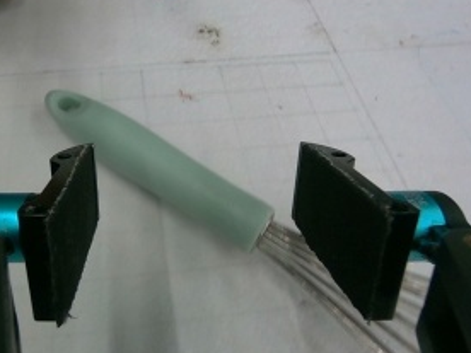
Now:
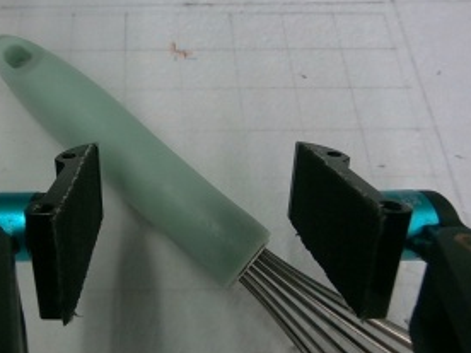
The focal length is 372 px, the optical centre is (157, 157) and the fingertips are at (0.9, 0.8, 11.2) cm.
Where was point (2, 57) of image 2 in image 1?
[56, 105]
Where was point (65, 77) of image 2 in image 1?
[107, 117]
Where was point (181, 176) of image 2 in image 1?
[205, 177]
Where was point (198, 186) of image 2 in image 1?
[216, 181]
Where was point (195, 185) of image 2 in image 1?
[214, 180]
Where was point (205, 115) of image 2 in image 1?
[212, 139]
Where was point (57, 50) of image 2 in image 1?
[95, 99]
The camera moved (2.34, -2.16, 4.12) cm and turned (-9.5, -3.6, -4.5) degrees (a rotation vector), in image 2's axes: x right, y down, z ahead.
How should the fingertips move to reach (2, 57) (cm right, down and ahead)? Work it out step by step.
In image 1: (56, 105)
Lens distortion: small
With the camera's turn undone = (56, 105) rotated by (9.5, 3.6, 4.5) degrees = (84, 34)
Parallax in x = 84 - 2 = 82 px
Pixels from centre = 84 - 157 = -73 px
Depth = (focal length * move right - pixels from centre * move ahead) / parallax = (372 * 2.34 - (-73) * 4.12) / 82 = (870.48 - (-300.76)) / 82 = 1171.24 / 82 = 14.3 cm
Right of the camera = (x - centre x) * depth / focal length = (2 - 157) * 14.3 / 372 = -6.0 cm
Down from the camera = (y - centre y) * depth / focal length = (57 - 157) * 14.3 / 372 = -3.8 cm
Offset = (right, down, depth) - fingertips = (-6.0, -3.8, 14.3) - (0.9, 0.8, 11.2) = (-6.9, -4.6, 3.1) cm
If I closed now, would that point be between the fingertips? no
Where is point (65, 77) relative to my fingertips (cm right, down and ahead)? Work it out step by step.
In image 1: (107, 117)
Lens distortion: small
With the camera's turn undone = (107, 117) rotated by (9.5, 3.6, 4.5) degrees = (135, 50)
Parallax in x = 135 - 65 = 70 px
Pixels from centre = 135 - 157 = -22 px
Depth = (focal length * move right - pixels from centre * move ahead) / parallax = (372 * 2.34 - (-22) * 4.12) / 70 = (870.48 - (-90.64)) / 70 = 961.12 / 70 = 13.7 cm
Right of the camera = (x - centre x) * depth / focal length = (65 - 157) * 13.7 / 372 = -3.4 cm
Down from the camera = (y - centre y) * depth / focal length = (77 - 157) * 13.7 / 372 = -2.9 cm
Offset = (right, down, depth) - fingertips = (-3.4, -2.9, 13.7) - (0.9, 0.8, 11.2) = (-4.3, -3.7, 2.5) cm
If I closed now, would that point be between the fingertips? no
